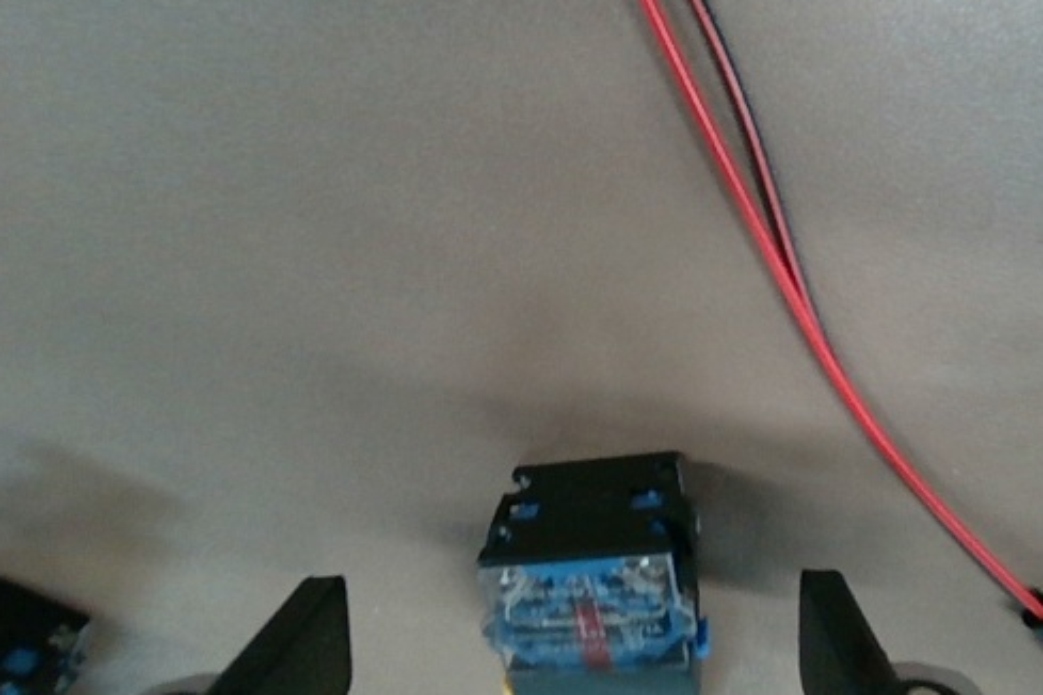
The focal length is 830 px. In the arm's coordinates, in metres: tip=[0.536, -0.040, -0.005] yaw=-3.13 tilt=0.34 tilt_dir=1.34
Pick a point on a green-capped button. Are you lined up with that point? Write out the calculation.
Green-capped button: at (585, 602)
Spot straight below the gripper: (577, 596)
Error right in the picture ≈ 0.004 m
Error up in the picture ≈ 0.019 m
Picture right, in the arm's axes = (cos(yaw), sin(yaw)) = (cos(-3.13), sin(-3.13)) = (-1.000, -0.012)
Picture up, in the arm's axes = (-sin(yaw), cos(yaw)) = (0.012, -1.000)
Move = error right × picture right + error up × picture up = 0.004 × (-1.000, -0.012) + 0.019 × (0.012, -1.000) = (-0.004, -0.019) m
New position = tip + move = (0.536, -0.040) + (-0.004, -0.019) = (0.532, -0.059) m
Length of the move = √((-0.004)² + (-0.019)²) = 0.019 m
Lined up (within 0.02 m)? 0.019 < 0.02, so yes
